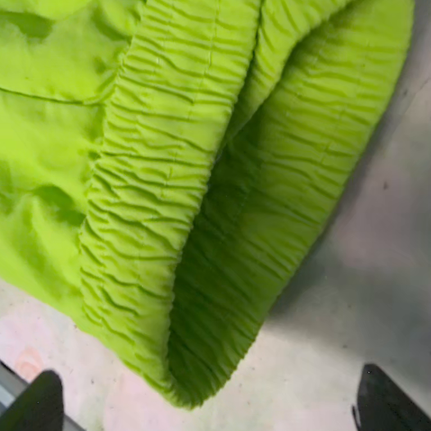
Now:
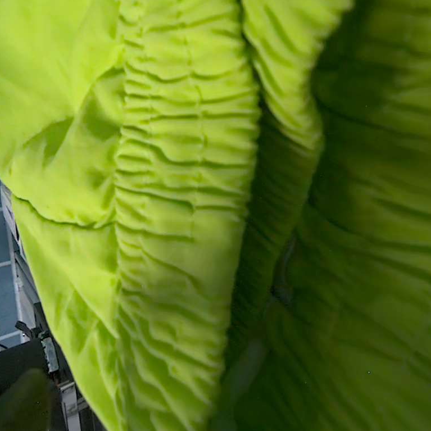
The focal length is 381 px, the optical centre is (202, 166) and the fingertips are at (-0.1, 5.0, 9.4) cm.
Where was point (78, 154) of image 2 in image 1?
[86, 44]
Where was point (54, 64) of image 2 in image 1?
out of view
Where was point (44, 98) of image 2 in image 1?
out of view
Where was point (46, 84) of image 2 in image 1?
out of view
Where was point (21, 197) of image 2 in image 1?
out of view
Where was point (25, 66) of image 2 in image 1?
out of view
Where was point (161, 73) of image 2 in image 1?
[189, 12]
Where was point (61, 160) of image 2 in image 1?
[63, 44]
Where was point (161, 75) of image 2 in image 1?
[188, 12]
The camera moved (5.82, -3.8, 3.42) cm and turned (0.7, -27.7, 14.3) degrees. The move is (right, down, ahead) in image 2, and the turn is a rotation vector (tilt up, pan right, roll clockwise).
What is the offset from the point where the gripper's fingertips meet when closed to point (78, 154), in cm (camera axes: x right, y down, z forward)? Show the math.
Same point in image 1: (86, 44)
Lens distortion: small
Corrected for the turn = (86, 44) rotated by (-0.7, 27.7, -14.3) degrees = (248, 63)
Disparity in x = 248 - 78 = 170 px
Pixels from centre = 248 - 202 = 46 px
Depth = (focal length * move right - pixels from centre * move ahead) / disparity = (381 * 5.82 - 46 * 3.42) / 170 = (2217.42 - 157.32) / 170 = 2060.1 / 170 = 12.1 cm
Right of the camera = (x - centre x) * depth / focal length = (78 - 202) * 12.1 / 381 = -3.9 cm
Down from the camera = (y - centre y) * depth / focal length = (154 - 166) * 12.1 / 381 = -0.4 cm
From the fingertips = (right, down, depth) - fingertips = (-3.9, -0.4, 12.1) - (-0.1, 5.0, 9.4) = (-3.8, -5.4, 2.7) cm
Would closing now pinch that exact spot? no
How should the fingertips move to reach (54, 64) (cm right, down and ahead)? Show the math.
Same point in image 1: out of view, so can't triangulate
Depth by eye: about 16.1 cm
Right of the camera: about -6.3 cm
Down from the camera: about -4.0 cm
From the fingertips = (right, down, depth) - fingertips = (-6.3, -4.0, 16.1) - (-0.1, 5.0, 9.4) = (-6.2, -9.0, 6.7) cm
Would closing now pinch that exact spot? no
